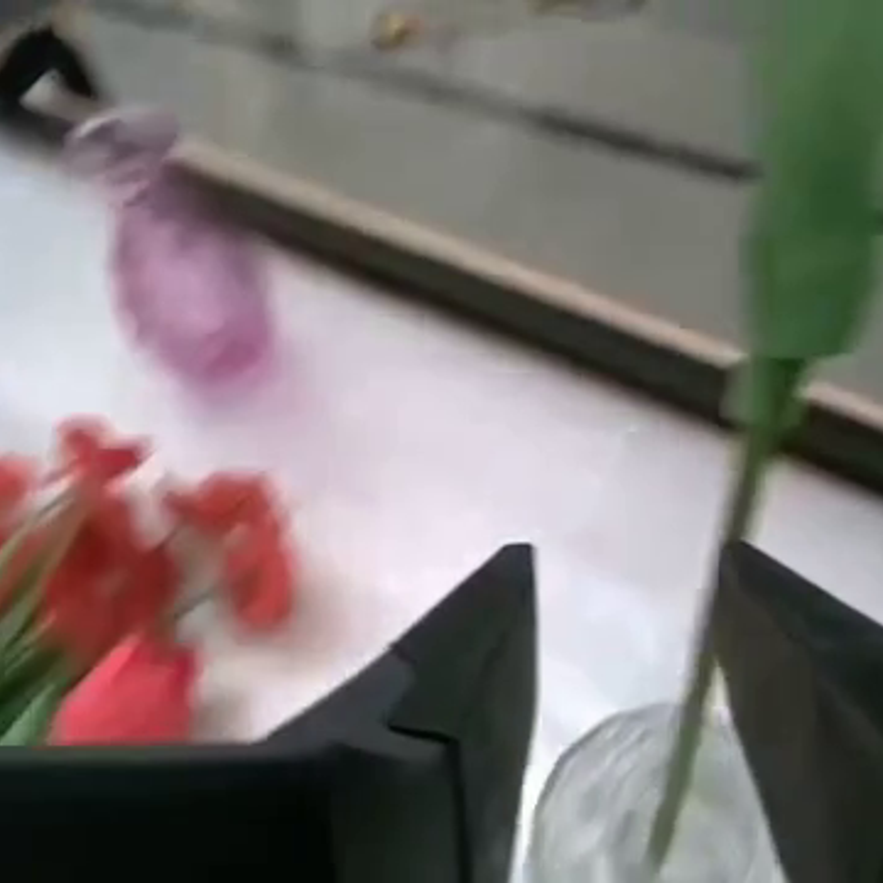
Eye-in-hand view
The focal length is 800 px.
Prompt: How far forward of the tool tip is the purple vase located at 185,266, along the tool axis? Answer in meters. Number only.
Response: 0.224

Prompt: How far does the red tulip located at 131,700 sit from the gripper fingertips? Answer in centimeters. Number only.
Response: 19.6

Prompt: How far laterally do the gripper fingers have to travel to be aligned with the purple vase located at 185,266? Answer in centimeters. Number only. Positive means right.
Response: -15.8

